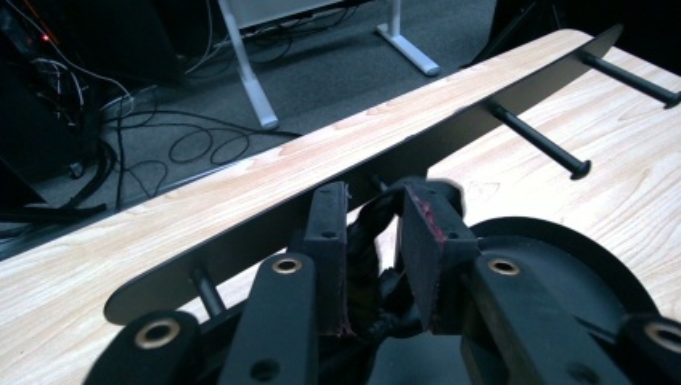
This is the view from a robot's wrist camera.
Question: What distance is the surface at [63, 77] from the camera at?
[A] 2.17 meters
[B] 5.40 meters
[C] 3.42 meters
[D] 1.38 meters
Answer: D

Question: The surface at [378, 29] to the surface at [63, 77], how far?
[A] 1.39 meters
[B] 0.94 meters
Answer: A

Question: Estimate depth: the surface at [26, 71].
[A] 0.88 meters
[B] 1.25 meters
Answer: B

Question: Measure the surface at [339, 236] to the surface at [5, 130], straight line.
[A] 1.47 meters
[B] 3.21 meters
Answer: A

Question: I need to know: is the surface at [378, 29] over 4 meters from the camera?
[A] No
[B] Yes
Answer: A

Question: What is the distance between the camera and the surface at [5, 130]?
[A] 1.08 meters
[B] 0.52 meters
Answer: A

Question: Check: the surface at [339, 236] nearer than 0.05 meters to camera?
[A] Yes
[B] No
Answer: B

